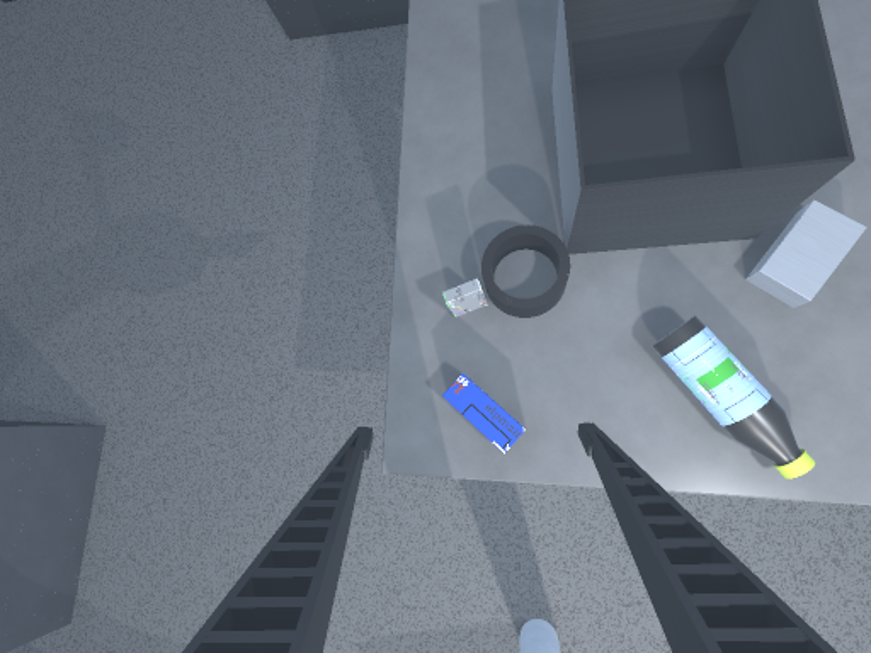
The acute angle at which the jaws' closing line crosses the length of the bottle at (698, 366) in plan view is 56°.
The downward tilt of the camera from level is 74°.
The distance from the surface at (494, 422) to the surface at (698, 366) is 8 in.
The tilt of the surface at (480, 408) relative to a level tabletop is 0°.
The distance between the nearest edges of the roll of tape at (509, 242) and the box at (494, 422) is 4 in.
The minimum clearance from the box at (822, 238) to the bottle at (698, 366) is 3 in.
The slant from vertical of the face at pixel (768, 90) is 0°.
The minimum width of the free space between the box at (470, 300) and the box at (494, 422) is 3 in.
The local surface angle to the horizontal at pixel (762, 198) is 90°.
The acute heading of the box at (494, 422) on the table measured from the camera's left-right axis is 43°.
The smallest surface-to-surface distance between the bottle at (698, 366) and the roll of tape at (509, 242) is 4 in.
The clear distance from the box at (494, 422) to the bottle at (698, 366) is 6 in.
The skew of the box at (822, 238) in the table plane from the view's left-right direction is 51°.
